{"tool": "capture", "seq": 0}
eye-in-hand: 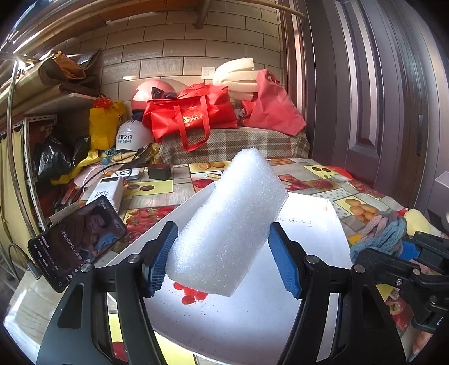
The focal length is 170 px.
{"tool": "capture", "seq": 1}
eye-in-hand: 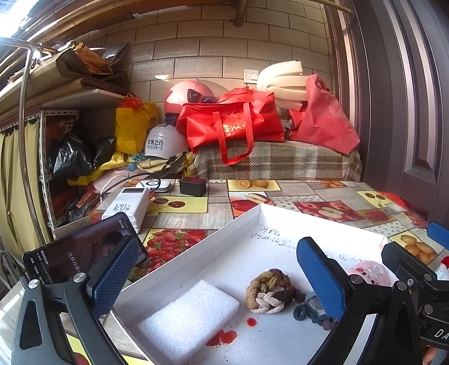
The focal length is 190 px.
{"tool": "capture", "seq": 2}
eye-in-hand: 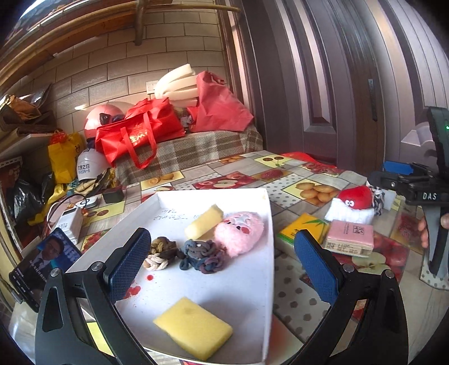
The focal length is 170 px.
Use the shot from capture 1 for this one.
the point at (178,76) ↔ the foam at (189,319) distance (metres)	1.088
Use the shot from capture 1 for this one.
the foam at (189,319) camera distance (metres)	0.133
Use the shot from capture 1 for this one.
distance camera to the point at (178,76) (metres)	0.924
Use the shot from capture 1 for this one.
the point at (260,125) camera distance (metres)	0.662
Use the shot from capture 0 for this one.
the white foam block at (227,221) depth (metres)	0.094
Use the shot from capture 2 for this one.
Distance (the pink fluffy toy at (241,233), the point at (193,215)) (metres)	0.152
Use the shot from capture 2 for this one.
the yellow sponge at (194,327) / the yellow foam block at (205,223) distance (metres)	0.141
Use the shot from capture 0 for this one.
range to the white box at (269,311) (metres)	0.136
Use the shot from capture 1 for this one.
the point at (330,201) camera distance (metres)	0.471
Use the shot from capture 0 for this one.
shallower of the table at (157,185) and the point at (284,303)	point at (284,303)
